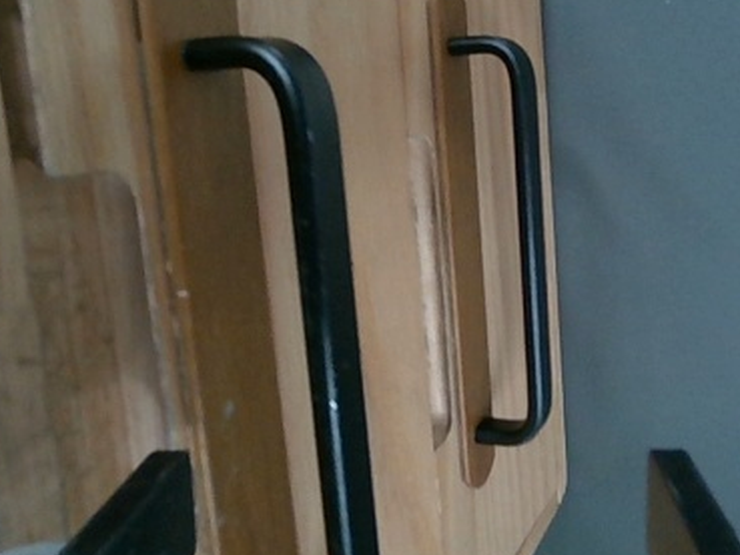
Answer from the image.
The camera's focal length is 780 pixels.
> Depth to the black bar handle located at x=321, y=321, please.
17 cm
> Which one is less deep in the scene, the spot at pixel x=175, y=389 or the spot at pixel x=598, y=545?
The spot at pixel x=175, y=389
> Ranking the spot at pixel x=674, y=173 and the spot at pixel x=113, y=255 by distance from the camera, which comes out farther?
The spot at pixel x=674, y=173
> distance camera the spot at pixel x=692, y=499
12 cm
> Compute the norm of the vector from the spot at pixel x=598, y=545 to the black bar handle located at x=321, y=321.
37 cm
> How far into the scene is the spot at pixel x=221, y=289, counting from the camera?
18 cm
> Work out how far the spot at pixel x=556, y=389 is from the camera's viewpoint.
44 cm
